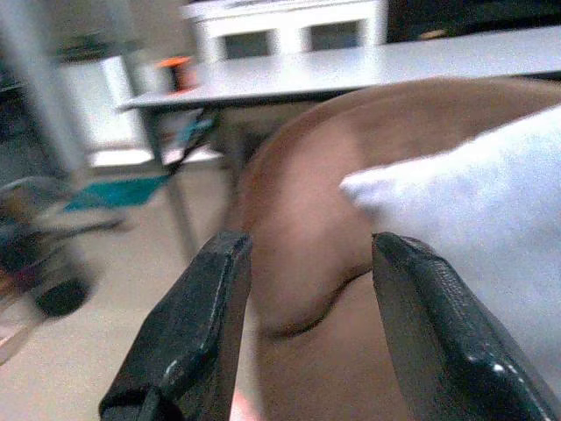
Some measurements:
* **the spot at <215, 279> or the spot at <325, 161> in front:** the spot at <215, 279>
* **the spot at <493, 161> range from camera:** 0.240 m
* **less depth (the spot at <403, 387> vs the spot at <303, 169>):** the spot at <403, 387>
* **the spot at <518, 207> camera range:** 0.231 m
